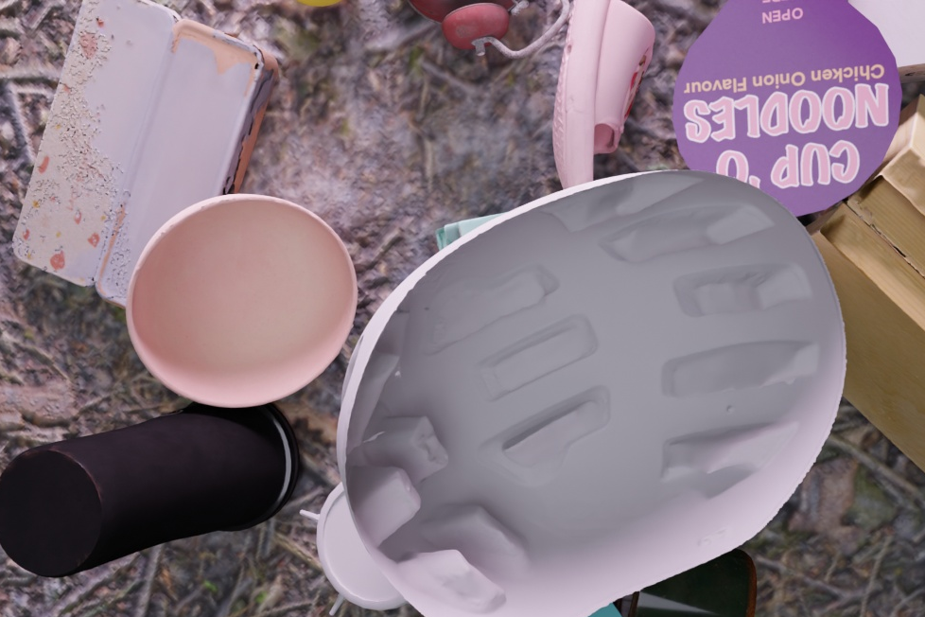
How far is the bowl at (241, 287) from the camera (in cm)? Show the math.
Edges: (125, 300), (357, 300)
Physical size ~ 16.2 cm
Size in pixels = 357 - 125 = 232 px
Focal length ~ 870 px
Depth = focal length * physical size / size in pixels = 870 * 16.2 / 232 = 60.8 cm
